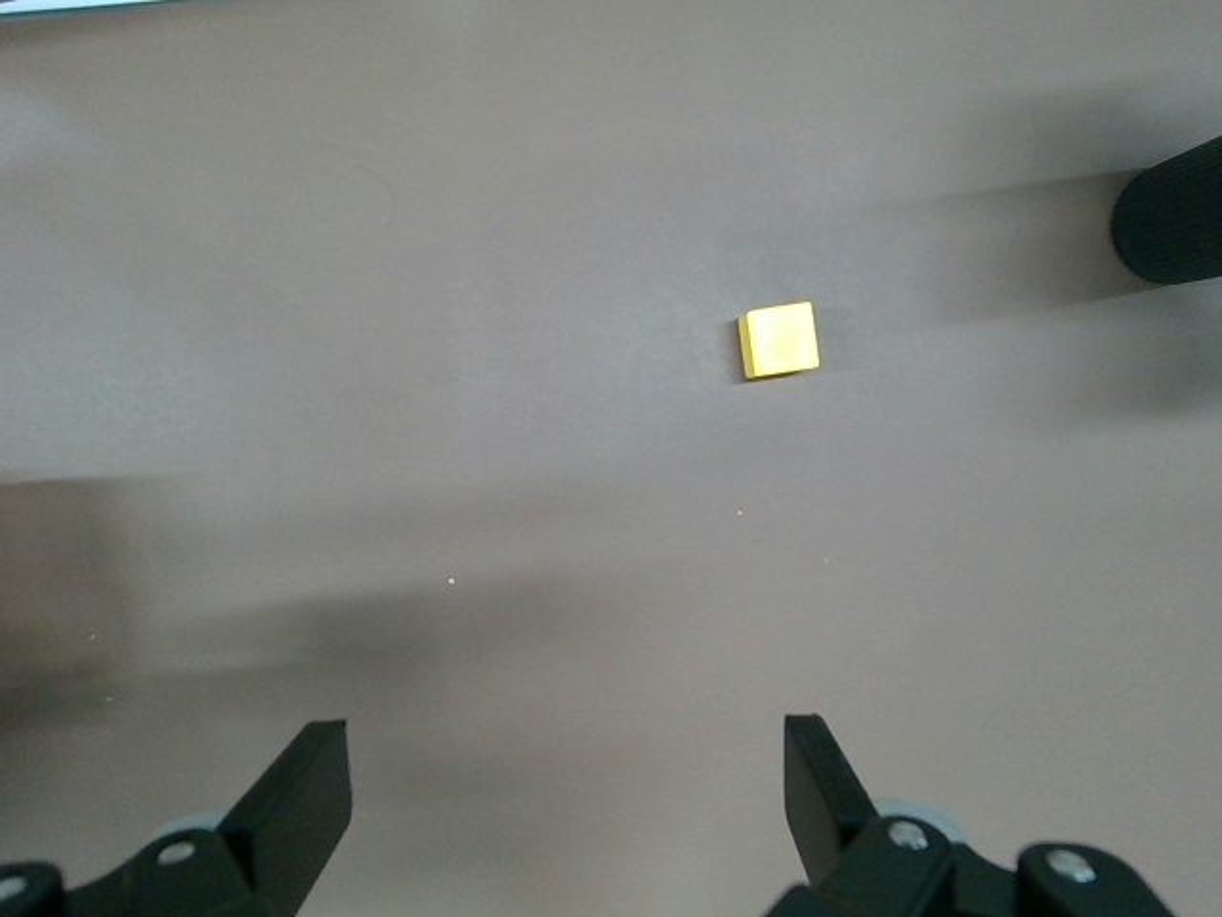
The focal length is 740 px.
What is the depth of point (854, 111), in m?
0.580
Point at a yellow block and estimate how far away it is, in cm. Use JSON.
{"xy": [778, 335], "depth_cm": 55.2}
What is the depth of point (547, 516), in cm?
60.9
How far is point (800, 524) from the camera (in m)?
0.608
